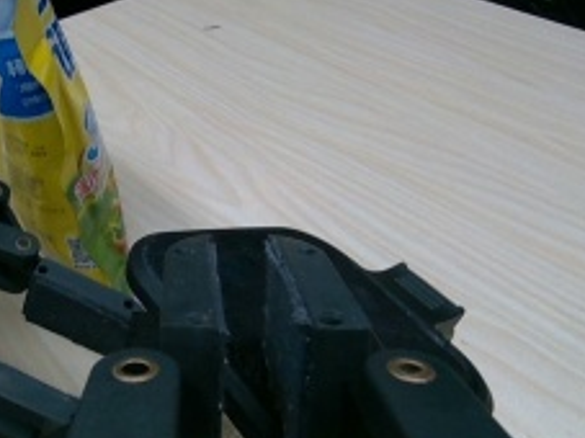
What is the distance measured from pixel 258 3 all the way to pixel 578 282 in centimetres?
36.7

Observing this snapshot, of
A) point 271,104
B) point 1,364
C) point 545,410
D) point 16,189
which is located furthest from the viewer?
point 271,104

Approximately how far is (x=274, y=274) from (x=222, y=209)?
8.64 inches

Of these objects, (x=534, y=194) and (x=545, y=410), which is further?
(x=534, y=194)

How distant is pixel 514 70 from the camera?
1.496 feet

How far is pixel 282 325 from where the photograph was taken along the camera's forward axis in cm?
8.8

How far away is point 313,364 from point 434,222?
25.4 centimetres

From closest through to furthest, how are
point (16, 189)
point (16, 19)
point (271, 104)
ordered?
point (16, 19) < point (16, 189) < point (271, 104)

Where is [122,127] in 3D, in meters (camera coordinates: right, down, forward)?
(-0.115, -0.062, 0.366)

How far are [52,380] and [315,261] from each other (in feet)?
0.573

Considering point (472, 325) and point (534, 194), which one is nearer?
point (472, 325)

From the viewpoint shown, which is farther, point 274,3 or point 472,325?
point 274,3

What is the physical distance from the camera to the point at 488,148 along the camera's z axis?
0.377 meters

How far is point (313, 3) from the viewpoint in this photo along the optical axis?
53.3 centimetres

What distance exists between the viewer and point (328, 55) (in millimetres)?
458

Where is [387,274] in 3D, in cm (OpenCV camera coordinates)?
(2.6, 1.6, 16.4)

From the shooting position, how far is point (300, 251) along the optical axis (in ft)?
0.341

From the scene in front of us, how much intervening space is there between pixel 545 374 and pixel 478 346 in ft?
0.090

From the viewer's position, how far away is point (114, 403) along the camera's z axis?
6.2 centimetres

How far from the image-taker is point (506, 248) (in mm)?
311

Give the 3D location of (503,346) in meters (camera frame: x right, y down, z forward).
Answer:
(0.091, 0.057, 0.263)

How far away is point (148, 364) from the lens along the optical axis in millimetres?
70

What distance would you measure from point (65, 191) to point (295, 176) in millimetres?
165
